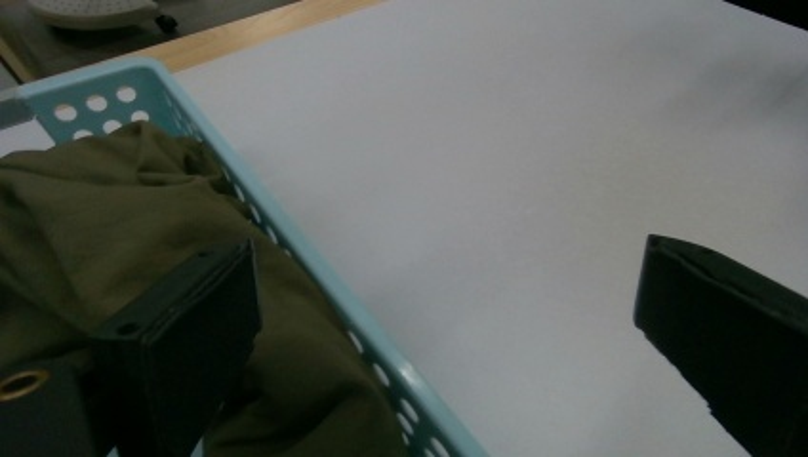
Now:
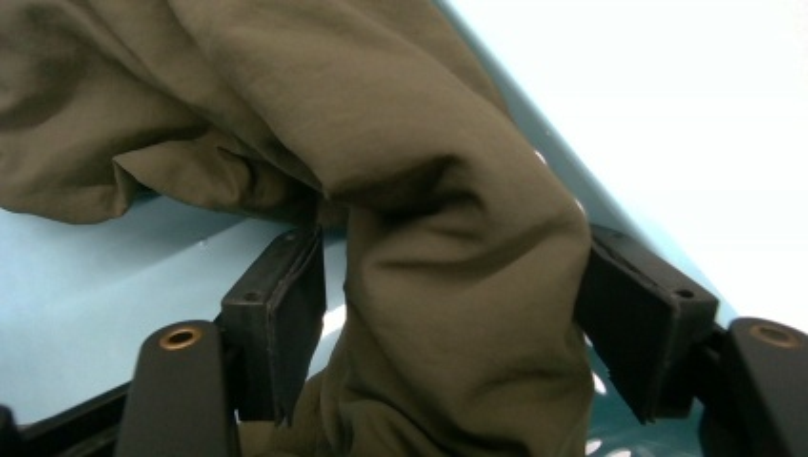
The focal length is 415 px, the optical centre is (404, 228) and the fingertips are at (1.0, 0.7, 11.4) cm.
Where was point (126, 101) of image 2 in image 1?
[34, 327]
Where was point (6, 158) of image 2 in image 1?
out of view
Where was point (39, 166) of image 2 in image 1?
out of view
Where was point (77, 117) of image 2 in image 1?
out of view
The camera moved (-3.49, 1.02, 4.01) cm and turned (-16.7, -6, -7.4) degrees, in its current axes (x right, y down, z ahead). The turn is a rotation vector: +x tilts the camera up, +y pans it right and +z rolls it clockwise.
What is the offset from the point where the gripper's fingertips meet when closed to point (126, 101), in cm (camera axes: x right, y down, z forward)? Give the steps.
Match in image 1: (34, 327)
Lens distortion: small
With the camera's turn undone = (34, 327) rotated by (16.7, 6, 7.4) degrees = (107, 160)
Parallax in y = 160 - 101 = 59 px
Pixels from centre = 160 - 228 = -68 px
Depth = (focal length * move down - pixels from centre * move ahead) / parallax = (415 * 1.02 - (-68) * 4.01) / 59 = (423.3 - (-272.68)) / 59 = 695.98 / 59 = 11.8 cm
Right of the camera = (x - centre x) * depth / focal length = (126 - 404) * 11.8 / 415 = -7.9 cm
Down from the camera = (y - centre y) * depth / focal length = (101 - 228) * 11.8 / 415 = -3.6 cm
From the fingertips = (right, down, depth) - fingertips = (-7.9, -3.6, 11.8) - (1.0, 0.7, 11.4) = (-8.9, -4.3, 0.4) cm
Between the fingers? no
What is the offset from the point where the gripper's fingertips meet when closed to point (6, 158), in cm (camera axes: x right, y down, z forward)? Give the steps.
Match in image 1: out of view, so can't triangulate
Estimated depth: about 14.4 cm
Right of the camera = (x - centre x) * depth / focal length = (6 - 404) * 14.4 / 415 = -13.8 cm
Down from the camera = (y - centre y) * depth / focal length = (158 - 228) * 14.4 / 415 = -2.4 cm
From the fingertips = (right, down, depth) - fingertips = (-13.8, -2.4, 14.4) - (1.0, 0.7, 11.4) = (-14.8, -3.1, 3.0) cm
Between the fingers? no
